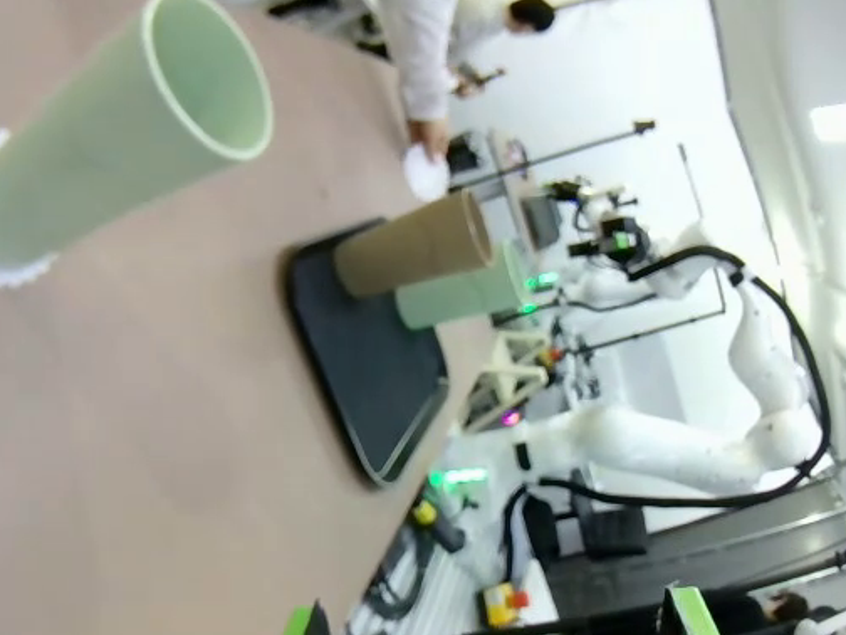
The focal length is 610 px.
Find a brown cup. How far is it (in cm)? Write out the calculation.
Location: (438, 239)
Edges: (400, 217), (421, 279)
Apparent span = sqrt((421 - 400)**2 + (279 - 217)**2) = 65 px
Physical span ~ 6.8 cm
Depth = focal length * physical span / apparent span = 610 * 6.8 / 65 = 63.8 cm
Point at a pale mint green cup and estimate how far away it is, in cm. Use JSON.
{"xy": [167, 104], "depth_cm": 19.0}
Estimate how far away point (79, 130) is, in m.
0.200
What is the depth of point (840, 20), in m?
2.019
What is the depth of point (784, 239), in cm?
346.1
